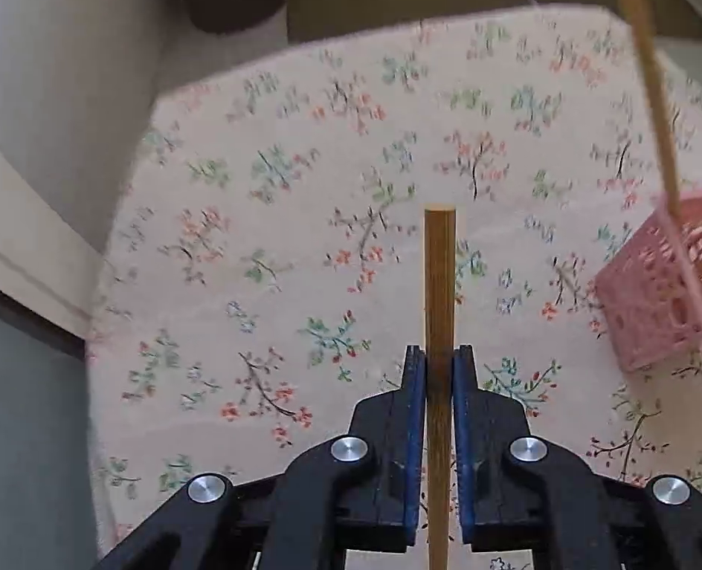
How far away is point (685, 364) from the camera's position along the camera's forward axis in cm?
25.3

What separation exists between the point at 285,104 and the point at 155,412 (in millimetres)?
254

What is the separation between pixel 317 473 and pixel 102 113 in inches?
24.06

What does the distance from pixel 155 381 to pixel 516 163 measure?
0.992ft

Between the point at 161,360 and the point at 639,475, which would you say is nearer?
the point at 639,475

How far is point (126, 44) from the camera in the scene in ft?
1.900

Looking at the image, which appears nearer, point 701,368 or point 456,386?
point 456,386

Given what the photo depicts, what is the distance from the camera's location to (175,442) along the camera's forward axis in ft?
0.878

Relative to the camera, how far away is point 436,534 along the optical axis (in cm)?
14.3

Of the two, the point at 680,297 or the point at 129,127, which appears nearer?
the point at 680,297

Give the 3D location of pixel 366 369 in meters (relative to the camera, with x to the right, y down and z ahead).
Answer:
(0.009, 0.051, 0.276)

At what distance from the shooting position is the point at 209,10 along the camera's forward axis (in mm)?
751

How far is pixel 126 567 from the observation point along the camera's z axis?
0.173ft

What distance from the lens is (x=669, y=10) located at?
2.545 feet

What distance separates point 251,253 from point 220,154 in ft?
0.305

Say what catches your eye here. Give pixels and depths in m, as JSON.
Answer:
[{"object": "floral desk", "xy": [294, 224], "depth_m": 0.318}]

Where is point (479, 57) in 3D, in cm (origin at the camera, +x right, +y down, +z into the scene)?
(10.6, -19.9, 35.4)

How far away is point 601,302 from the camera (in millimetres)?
276
